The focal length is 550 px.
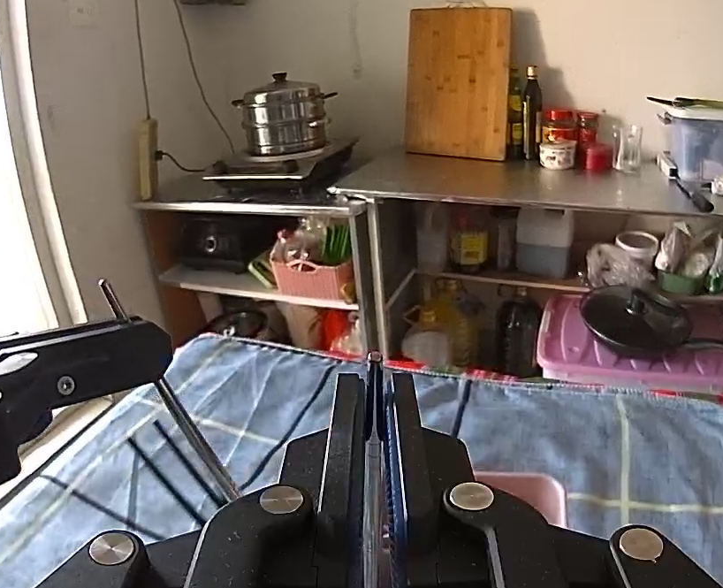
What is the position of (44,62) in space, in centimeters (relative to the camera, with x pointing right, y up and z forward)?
(-82.6, 58.2, 114.0)

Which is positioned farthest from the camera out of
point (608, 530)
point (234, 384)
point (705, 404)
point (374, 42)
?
point (374, 42)

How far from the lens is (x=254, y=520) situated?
75 mm

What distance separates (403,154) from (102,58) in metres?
0.927

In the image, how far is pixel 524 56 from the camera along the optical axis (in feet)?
4.581

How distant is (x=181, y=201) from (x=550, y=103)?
108.8cm

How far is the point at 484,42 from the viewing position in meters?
1.374

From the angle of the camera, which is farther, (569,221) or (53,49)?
(569,221)

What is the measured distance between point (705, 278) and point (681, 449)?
1.092 m

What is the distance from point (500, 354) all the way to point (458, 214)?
0.476m

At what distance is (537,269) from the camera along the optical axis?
4.940ft

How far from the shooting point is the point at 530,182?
1.254 metres

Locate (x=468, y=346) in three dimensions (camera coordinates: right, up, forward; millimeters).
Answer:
(332, -165, 1680)

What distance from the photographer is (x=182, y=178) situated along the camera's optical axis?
1638 mm

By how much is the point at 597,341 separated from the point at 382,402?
4.141 feet

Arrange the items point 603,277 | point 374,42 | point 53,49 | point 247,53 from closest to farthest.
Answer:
point 53,49
point 603,277
point 374,42
point 247,53

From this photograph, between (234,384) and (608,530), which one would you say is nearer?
(608,530)

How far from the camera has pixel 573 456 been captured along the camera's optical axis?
463 millimetres

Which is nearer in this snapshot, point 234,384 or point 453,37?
point 234,384

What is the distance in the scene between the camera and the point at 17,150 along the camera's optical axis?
119.1 centimetres

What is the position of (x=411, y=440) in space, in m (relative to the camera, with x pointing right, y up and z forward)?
(0.009, -0.026, 0.095)

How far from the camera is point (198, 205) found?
56.05 inches

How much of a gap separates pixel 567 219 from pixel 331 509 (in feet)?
4.832
